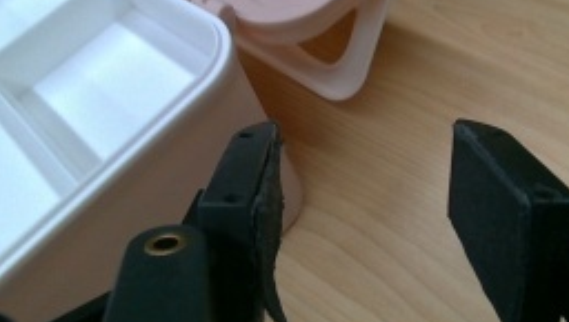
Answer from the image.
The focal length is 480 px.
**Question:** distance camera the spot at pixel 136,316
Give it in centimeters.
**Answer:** About 5.8 centimeters.

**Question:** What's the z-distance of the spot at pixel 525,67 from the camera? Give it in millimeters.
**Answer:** About 287 millimeters.

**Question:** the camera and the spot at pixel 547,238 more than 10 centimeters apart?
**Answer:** No.

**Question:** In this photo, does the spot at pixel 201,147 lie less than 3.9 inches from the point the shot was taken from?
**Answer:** No.

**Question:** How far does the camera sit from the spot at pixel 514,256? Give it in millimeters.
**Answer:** About 71 millimeters.

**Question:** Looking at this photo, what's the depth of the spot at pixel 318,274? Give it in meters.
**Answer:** About 0.272 meters.

